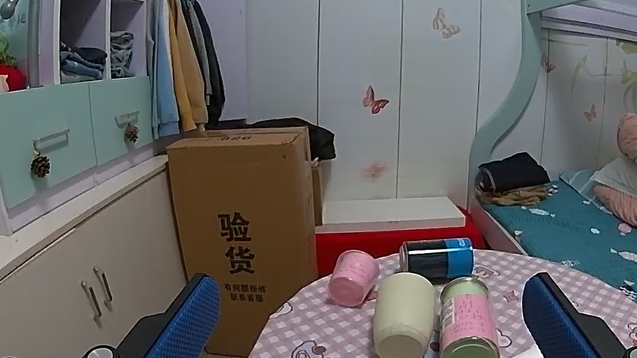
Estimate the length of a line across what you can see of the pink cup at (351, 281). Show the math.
Physical size ≈ 8.7 cm
Endpoints: (343, 305), (363, 251)
Apparent size = √((363 - 343)² + (305 - 251)²) = 58 px
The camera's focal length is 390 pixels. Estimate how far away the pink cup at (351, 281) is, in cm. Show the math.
Distance = focal length × physical size / apparent size = 390 × 8.7 / 58 = 58.5 cm
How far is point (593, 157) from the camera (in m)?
1.989
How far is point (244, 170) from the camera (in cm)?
113.3
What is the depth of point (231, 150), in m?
1.113
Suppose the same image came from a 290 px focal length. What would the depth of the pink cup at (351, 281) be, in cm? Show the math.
Distance = focal length × physical size / apparent size = 290 × 8.7 / 58 = 43.5 cm
